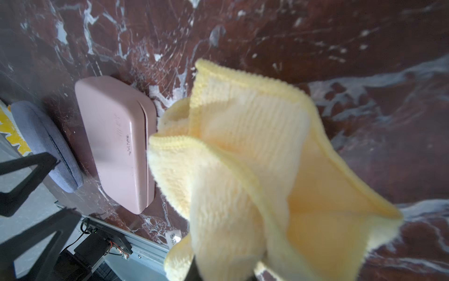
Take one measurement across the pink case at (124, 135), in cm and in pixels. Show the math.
Real size ≈ 14.8 cm
Edge pixels: (108, 76), (144, 208)
Size in the image = sqrt((144 - 108)^2 + (208 - 76)^2) = 137 px
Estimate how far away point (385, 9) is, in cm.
6.7
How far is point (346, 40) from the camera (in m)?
0.077
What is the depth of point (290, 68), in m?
0.092
